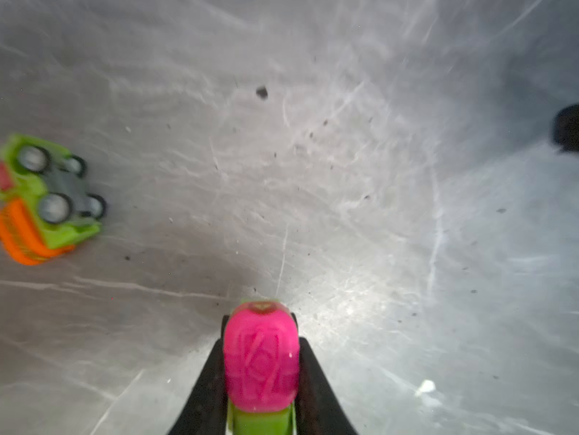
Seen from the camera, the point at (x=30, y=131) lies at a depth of 11.5 cm.
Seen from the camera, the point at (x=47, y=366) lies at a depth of 11.8 cm.
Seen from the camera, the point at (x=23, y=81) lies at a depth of 11.4 cm.
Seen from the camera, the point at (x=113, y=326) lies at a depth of 12.5 cm.
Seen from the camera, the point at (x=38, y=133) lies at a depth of 11.6 cm.
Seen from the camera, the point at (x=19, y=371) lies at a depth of 11.5 cm.
